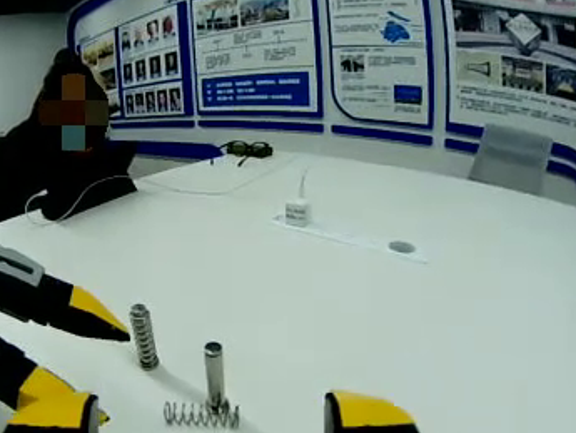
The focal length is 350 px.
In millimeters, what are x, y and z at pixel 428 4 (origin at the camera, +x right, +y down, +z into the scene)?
(914, -1254, 1722)

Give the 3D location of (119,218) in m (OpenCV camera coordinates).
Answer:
(-0.305, 0.001, 0.586)

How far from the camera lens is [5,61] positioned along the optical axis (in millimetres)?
3089

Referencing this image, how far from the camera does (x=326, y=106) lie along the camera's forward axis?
2.328 metres

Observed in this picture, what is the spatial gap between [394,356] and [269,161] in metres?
0.860

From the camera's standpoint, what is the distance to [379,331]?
31.3 cm

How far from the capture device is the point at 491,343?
0.941 feet

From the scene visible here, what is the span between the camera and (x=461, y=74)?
1.785 meters

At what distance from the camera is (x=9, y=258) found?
0.168 meters

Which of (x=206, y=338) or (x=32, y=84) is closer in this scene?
(x=206, y=338)

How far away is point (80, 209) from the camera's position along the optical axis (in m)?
0.626

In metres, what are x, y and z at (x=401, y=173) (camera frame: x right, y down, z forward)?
(0.332, -0.125, 0.976)

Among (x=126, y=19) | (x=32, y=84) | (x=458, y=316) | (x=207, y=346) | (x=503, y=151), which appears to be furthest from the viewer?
(x=32, y=84)

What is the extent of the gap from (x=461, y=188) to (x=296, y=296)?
0.690 metres

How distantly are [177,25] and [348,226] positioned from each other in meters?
2.957

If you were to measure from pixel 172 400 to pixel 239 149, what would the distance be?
0.991 meters

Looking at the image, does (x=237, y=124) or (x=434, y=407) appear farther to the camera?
(x=237, y=124)

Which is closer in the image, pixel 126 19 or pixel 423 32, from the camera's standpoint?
pixel 423 32

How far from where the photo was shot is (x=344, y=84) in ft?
7.237

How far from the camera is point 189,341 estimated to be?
11.36 inches

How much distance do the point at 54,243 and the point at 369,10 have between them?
2.187m

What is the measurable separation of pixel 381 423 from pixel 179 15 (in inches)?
131.09

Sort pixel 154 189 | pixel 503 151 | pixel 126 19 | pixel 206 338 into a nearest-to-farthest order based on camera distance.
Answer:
pixel 206 338, pixel 154 189, pixel 503 151, pixel 126 19
